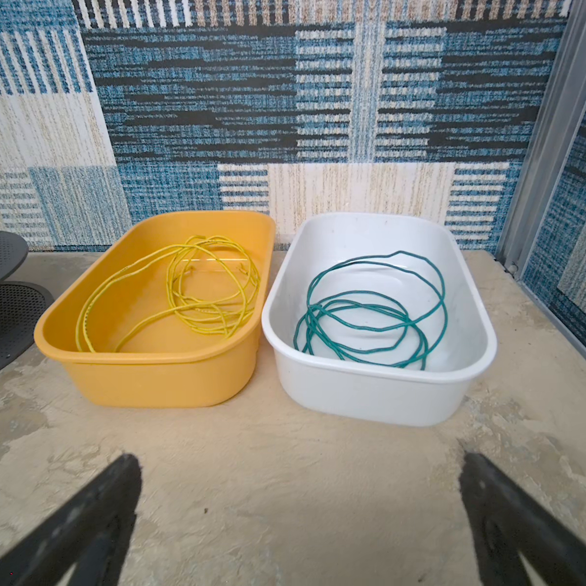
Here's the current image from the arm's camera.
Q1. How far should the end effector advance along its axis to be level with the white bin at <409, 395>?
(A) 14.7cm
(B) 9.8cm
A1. B

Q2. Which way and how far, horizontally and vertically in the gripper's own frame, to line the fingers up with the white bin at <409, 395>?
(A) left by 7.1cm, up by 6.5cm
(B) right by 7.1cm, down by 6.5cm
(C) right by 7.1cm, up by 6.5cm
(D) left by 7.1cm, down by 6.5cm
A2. B

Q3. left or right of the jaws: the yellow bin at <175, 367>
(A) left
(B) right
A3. A

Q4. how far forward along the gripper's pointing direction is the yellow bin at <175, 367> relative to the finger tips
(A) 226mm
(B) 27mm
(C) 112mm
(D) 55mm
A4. C

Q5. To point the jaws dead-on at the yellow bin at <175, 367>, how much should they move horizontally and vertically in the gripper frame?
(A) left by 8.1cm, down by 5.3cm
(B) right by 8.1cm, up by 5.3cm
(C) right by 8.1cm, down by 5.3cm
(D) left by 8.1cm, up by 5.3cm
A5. A

